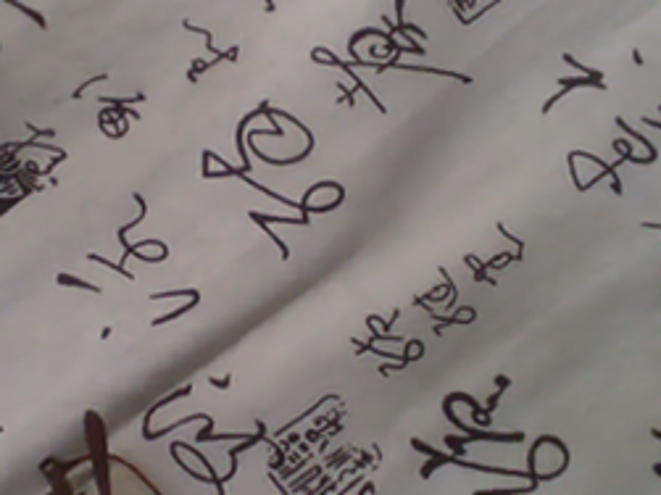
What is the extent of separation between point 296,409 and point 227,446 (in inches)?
0.85

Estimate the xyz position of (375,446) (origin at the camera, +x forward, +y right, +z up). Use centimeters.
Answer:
(33.0, 1.2, -5.5)

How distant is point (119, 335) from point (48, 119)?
64 millimetres

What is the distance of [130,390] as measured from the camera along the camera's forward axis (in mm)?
327

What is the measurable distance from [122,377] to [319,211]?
0.072 metres

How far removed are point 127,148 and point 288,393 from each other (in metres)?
0.082

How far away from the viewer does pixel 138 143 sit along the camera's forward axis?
332 millimetres

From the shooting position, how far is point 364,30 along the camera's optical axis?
13.26 inches

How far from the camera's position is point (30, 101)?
1.087ft

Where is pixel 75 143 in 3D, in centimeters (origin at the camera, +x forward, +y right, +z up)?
(33.1, -7.2, 2.9)

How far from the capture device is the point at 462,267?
33.3 cm

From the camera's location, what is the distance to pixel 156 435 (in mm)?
326

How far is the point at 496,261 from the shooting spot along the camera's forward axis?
33.3 centimetres

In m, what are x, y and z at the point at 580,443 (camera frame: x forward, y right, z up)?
(0.333, 0.069, -0.054)

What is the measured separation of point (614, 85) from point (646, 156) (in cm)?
2.2

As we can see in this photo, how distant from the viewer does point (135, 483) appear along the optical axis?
1.068ft

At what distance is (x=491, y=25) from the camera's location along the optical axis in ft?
1.107
